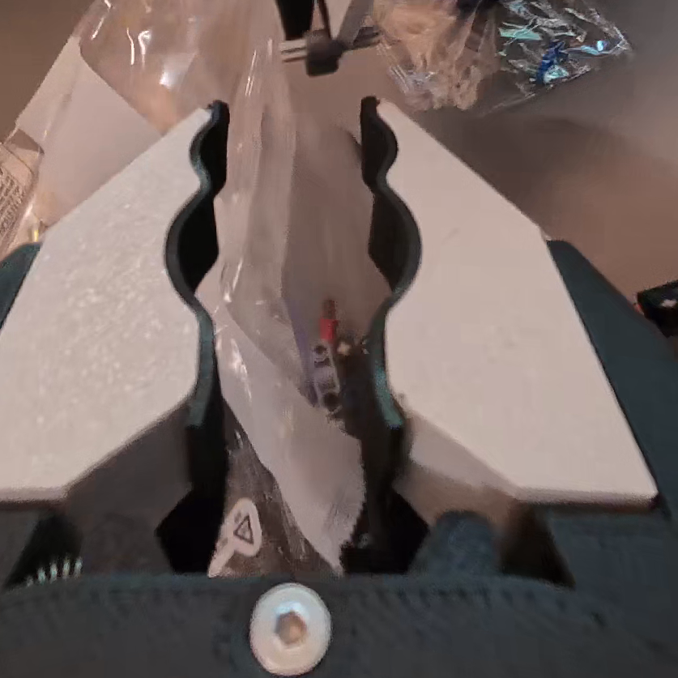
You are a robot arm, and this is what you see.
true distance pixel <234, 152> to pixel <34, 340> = 12.9cm
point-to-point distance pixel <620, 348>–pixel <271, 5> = 15.2cm
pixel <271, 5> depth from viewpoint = 18.0cm
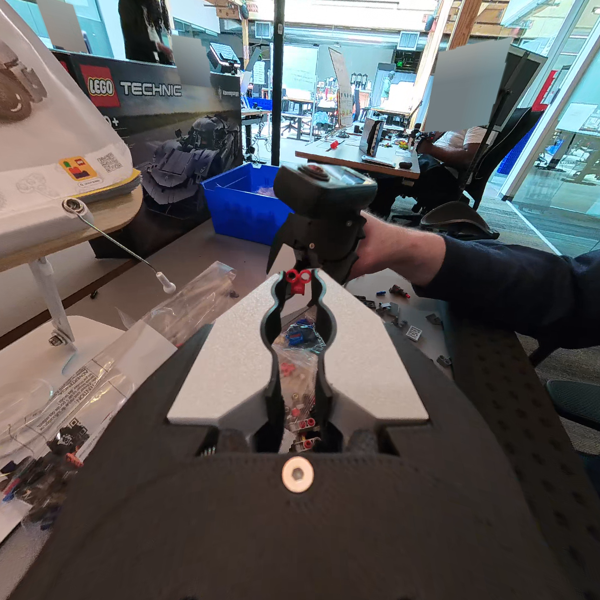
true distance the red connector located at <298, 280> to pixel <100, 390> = 19.5cm
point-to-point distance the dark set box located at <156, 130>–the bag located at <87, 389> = 39.4cm
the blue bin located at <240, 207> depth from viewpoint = 47.6cm
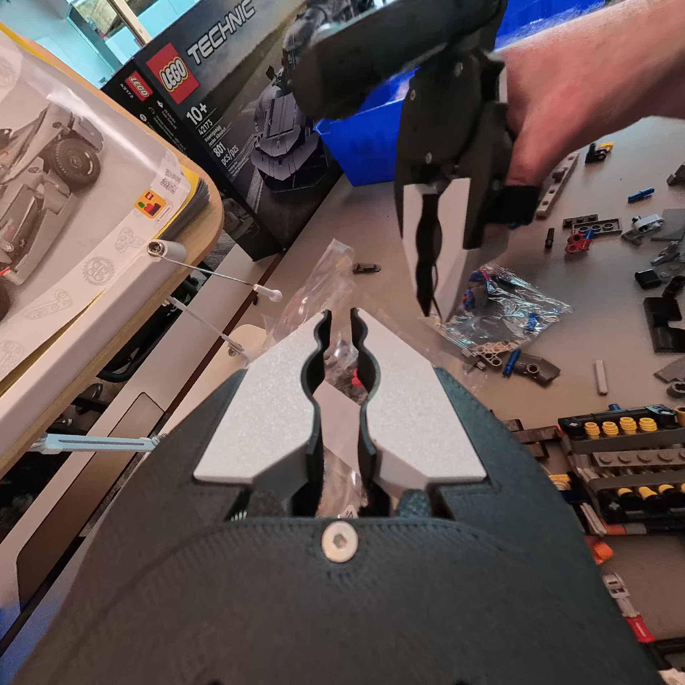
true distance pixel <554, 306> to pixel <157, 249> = 30.5cm
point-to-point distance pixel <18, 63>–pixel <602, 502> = 43.7cm
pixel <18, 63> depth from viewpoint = 19.1cm
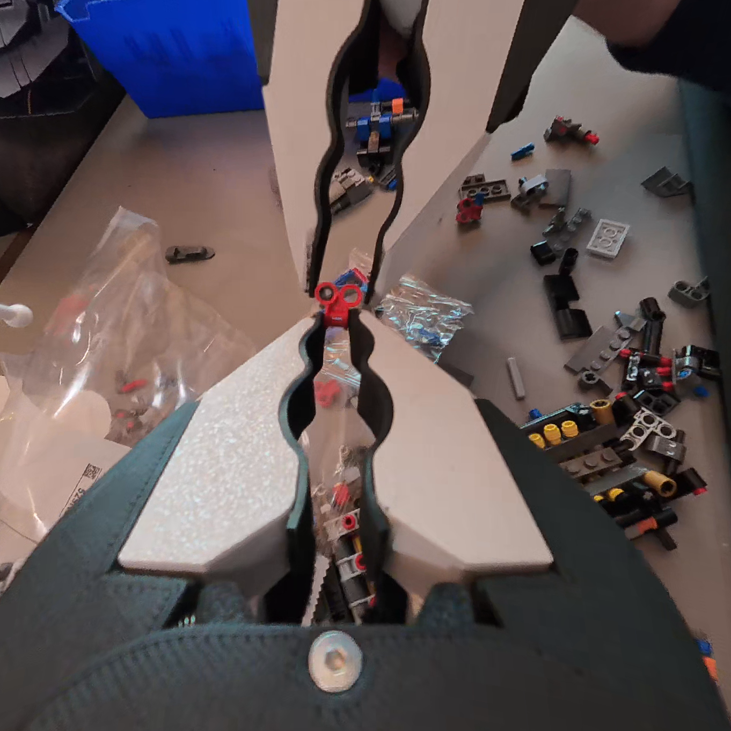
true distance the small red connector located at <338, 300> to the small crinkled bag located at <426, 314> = 12.8cm
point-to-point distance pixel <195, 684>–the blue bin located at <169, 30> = 43.6cm
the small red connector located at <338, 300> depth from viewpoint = 14.3cm
